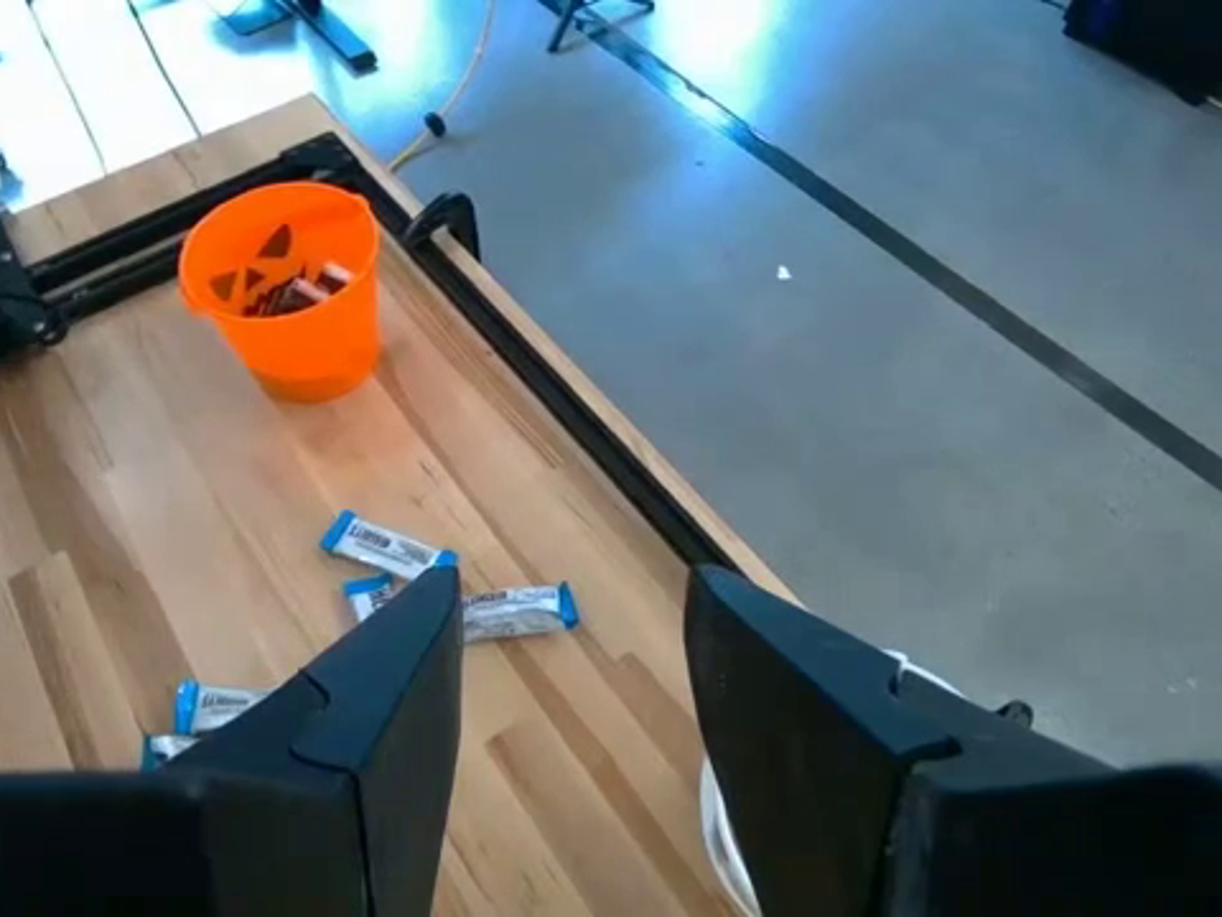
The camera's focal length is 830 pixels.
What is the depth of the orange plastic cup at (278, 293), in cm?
65.8
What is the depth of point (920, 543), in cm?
153.0
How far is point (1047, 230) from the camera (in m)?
1.98
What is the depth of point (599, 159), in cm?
219.4
